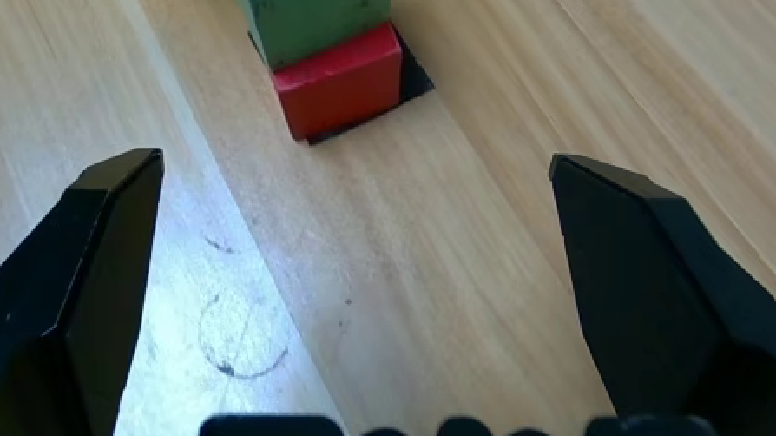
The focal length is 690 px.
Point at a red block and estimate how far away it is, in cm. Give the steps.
Pixel: (341, 85)
Opposite edges: (284, 111), (402, 60)
Apparent span = √((402 - 284)² + (111 - 60)²) = 129 px
Real span ≈ 4.1 cm
Distance = focal length · real span / apparent span = 690 · 4.1 / 129 = 21.9 cm
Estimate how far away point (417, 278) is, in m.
0.224
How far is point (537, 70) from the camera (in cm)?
24.8
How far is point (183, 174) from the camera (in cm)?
24.8
